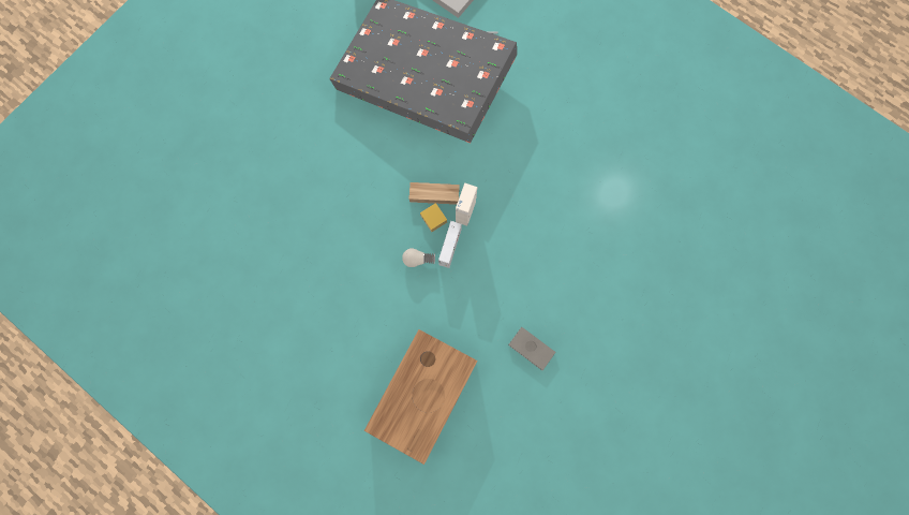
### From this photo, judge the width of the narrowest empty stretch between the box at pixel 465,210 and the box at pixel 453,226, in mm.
10

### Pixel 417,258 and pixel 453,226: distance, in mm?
73

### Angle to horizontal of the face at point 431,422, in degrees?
0

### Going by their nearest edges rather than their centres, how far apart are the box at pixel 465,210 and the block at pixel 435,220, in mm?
13

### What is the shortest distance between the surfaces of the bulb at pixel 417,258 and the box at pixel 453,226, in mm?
7

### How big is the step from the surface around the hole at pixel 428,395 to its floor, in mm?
6

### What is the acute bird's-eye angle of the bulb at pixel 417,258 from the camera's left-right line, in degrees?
2

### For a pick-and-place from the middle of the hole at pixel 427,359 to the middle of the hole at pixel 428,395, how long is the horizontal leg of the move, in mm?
50

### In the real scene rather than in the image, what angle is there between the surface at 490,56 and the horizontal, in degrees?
9

